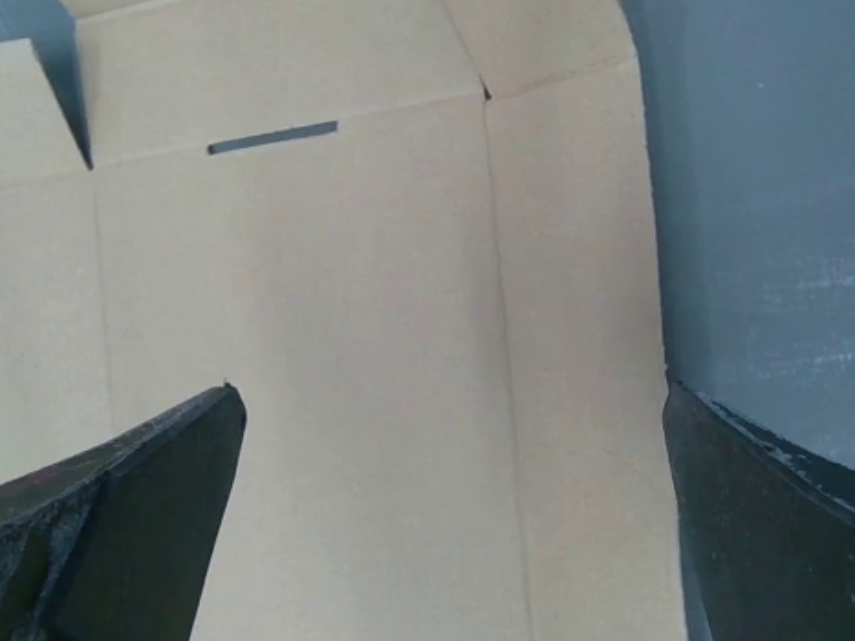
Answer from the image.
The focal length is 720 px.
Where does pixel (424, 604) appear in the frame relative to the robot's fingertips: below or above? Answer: below
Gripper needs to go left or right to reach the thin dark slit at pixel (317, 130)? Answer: left
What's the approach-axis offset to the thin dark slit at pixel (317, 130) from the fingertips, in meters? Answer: 0.154
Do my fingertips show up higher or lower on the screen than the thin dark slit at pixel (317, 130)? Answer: lower
